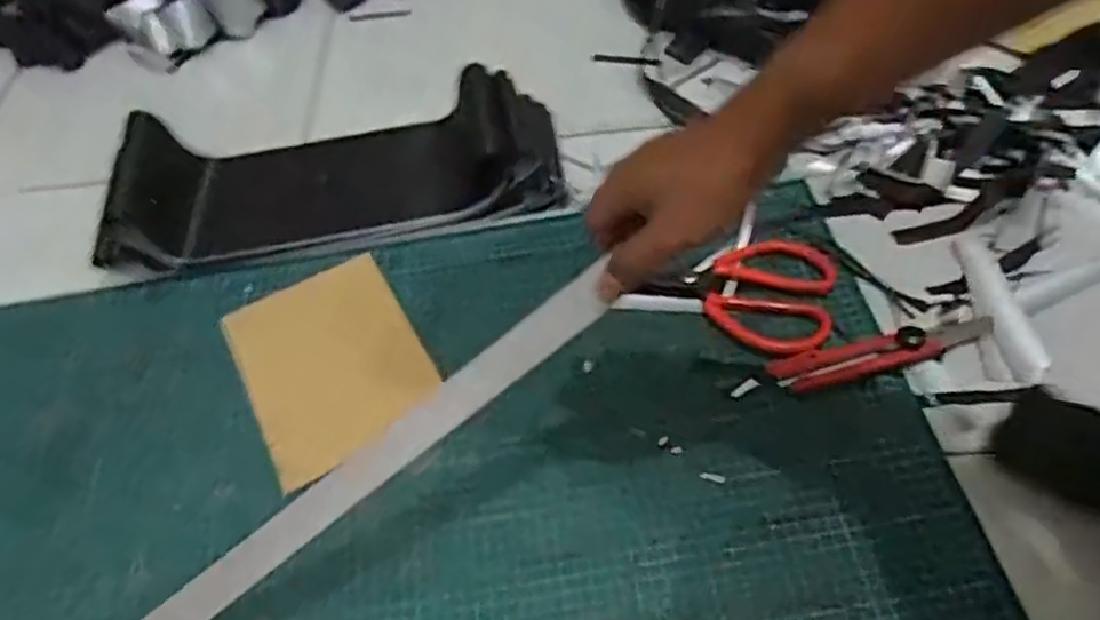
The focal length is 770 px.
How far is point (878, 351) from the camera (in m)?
0.61
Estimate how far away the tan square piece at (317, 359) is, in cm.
65.0
